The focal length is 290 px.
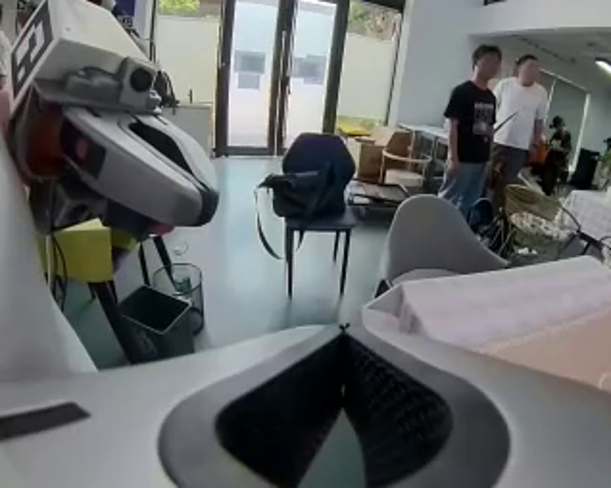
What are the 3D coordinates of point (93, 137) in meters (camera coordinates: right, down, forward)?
(-0.114, -0.050, 0.132)

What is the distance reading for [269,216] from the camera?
254.4 cm

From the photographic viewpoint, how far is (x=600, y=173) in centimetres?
412.1

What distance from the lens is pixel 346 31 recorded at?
11.074 ft

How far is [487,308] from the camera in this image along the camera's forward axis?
1.643 feet

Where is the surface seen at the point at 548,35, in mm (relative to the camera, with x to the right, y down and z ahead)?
(3501, -2931, 2604)

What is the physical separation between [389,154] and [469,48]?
2486 millimetres

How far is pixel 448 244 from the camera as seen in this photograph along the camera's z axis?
964 mm

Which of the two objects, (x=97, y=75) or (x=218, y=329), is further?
(x=218, y=329)

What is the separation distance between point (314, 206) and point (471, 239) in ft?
2.674

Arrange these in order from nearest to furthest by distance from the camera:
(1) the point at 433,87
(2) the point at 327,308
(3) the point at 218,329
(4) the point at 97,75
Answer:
(4) the point at 97,75 → (3) the point at 218,329 → (2) the point at 327,308 → (1) the point at 433,87

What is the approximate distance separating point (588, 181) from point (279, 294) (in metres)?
7.126

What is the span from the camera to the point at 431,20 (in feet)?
10.359

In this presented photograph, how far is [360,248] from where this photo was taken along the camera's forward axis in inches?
86.54

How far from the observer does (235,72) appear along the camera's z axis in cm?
343.9

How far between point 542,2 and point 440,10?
149.9 centimetres

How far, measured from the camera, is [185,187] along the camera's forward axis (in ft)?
0.488

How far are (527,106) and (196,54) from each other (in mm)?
3906

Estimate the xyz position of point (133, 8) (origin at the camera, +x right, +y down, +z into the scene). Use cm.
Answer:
(-218.5, -263.7, 256.2)

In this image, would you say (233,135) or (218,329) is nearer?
(218,329)

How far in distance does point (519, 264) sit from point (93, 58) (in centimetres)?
248.8

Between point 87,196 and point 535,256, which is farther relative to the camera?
point 535,256

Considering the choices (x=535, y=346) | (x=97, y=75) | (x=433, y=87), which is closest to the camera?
(x=97, y=75)
